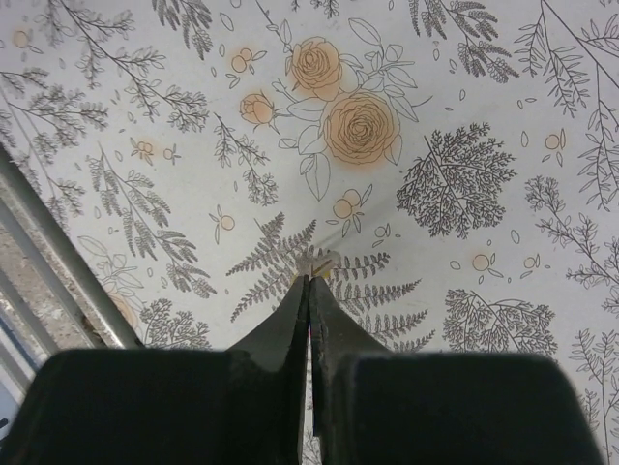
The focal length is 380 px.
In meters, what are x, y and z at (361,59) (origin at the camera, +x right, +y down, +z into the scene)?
(0.026, -0.094, 0.199)

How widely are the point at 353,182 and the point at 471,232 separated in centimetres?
7.0

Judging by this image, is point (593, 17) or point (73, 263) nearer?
point (593, 17)

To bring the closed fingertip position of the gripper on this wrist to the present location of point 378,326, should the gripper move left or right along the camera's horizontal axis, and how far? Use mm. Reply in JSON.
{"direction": "right", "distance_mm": 38}

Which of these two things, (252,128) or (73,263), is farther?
(73,263)

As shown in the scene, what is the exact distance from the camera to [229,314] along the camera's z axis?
22.6 cm

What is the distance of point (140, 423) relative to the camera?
0.031 metres

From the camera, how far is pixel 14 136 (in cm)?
22.5

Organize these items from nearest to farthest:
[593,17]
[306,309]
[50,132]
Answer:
[306,309] < [593,17] < [50,132]

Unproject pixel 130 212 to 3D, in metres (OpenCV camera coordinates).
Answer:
(-0.109, -0.014, 0.224)

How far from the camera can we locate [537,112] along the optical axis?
0.194 meters

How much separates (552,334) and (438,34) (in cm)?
17.3

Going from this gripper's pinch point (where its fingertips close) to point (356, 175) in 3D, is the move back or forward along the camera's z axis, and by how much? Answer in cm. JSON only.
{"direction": "forward", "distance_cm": 5.8}

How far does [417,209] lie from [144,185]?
0.157m

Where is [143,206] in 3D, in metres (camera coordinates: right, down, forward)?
(-0.100, -0.018, 0.223)

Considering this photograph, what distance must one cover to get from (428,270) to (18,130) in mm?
255

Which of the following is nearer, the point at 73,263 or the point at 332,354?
the point at 332,354

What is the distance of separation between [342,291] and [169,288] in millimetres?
104

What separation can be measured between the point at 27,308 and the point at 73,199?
0.080 meters

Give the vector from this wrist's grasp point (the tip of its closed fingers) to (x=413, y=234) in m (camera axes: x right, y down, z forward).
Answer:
(0.056, -0.020, 0.059)

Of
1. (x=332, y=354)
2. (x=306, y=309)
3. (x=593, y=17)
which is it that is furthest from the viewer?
(x=593, y=17)

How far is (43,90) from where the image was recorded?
0.219 metres

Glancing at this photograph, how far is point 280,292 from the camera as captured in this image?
22.1 centimetres

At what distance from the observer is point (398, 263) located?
21.2 centimetres

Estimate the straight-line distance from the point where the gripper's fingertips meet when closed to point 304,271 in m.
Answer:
0.069

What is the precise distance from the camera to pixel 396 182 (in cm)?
20.6

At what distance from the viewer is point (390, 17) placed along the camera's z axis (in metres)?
0.195
